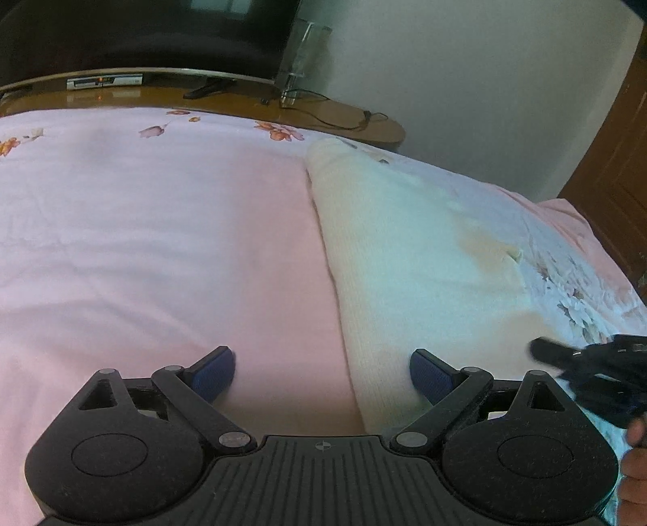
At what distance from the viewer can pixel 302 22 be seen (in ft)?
2.137

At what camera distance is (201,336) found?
15.3 cm

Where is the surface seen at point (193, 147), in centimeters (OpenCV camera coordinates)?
(-13.9, -14.3, 28.0)

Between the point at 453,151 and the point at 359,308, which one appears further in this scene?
the point at 453,151

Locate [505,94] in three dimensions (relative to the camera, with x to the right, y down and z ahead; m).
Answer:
(0.792, -0.816, 0.968)

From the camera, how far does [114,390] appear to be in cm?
7.1

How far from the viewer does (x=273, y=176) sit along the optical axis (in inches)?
11.21

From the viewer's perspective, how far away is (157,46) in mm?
525

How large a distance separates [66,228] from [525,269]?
0.505 meters

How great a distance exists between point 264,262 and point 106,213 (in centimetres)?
13.0

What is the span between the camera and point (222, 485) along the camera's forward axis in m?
0.047

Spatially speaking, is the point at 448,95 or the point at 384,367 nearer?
the point at 384,367

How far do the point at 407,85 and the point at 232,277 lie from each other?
1.122 metres

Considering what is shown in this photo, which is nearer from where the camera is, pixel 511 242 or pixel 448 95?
pixel 511 242

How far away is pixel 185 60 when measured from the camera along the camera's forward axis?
58.2cm

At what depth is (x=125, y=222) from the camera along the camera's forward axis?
183 millimetres

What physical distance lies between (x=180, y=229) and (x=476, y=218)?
1.283 ft
